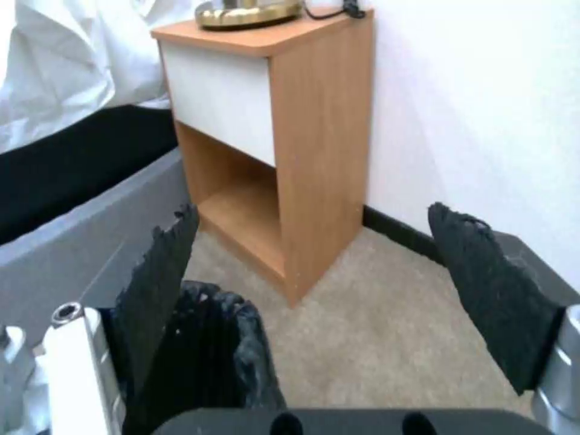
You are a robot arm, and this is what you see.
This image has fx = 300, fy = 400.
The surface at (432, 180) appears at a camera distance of 700 millimeters.
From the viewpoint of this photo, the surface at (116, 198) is 723 millimeters away.
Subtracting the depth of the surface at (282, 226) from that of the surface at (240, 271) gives 182 millimeters.
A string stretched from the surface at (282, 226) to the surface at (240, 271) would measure 234 millimeters.
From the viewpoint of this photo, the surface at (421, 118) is 668 millimeters away.
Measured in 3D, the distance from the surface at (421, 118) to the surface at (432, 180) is 115 millimeters.
